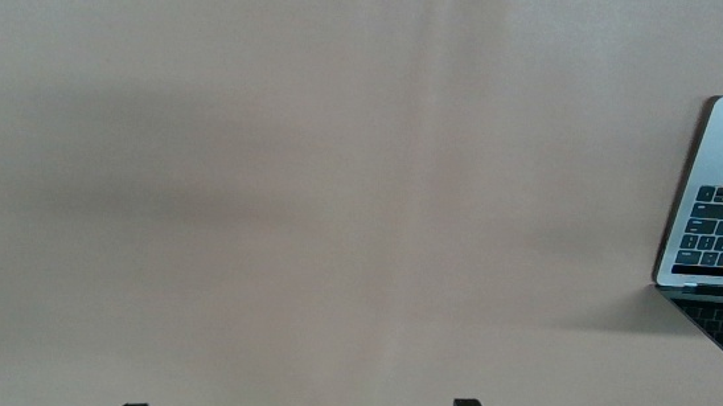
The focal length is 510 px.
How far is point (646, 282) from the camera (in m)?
0.578
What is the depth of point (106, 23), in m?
0.486
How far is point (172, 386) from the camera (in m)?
0.640
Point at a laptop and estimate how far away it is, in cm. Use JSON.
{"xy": [705, 271], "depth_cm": 56.8}
